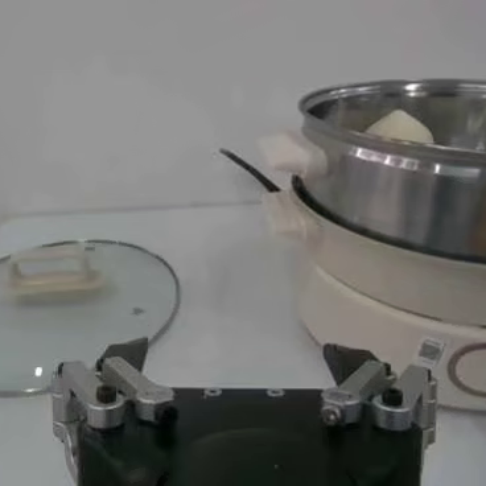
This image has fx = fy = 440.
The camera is 297 mm above the table.
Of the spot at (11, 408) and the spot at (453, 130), the spot at (11, 408) is lower.
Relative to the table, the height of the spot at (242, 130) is 124 mm.
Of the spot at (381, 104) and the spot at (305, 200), the spot at (381, 104) is higher.
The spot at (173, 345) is 0 mm above the table.
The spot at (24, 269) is 40 mm above the table.
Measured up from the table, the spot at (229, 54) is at 233 mm.
